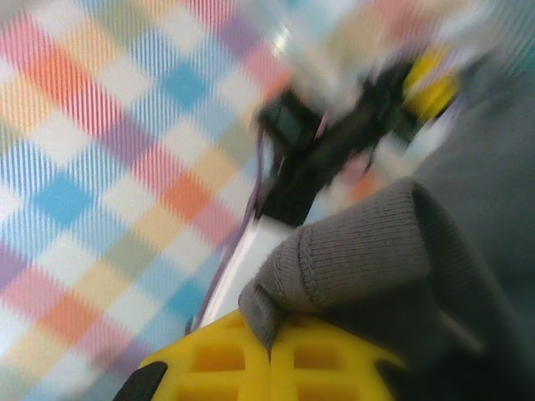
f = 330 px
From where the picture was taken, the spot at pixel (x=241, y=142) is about 77.8 cm away.
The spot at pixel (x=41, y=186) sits 62.9 cm from the camera.
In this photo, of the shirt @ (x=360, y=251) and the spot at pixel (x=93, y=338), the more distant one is the spot at pixel (x=93, y=338).
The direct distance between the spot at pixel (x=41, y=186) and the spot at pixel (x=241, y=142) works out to 42.1 cm.
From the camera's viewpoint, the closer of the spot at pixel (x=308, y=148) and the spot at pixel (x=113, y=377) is the spot at pixel (x=308, y=148).
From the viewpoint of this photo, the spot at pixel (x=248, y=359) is 6.5 cm away.
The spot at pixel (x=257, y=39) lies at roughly 77.5 cm from the camera.
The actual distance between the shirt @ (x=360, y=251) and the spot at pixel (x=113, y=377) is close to 81.3 cm.
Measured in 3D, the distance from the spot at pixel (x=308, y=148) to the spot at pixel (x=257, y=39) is 50.1 cm.
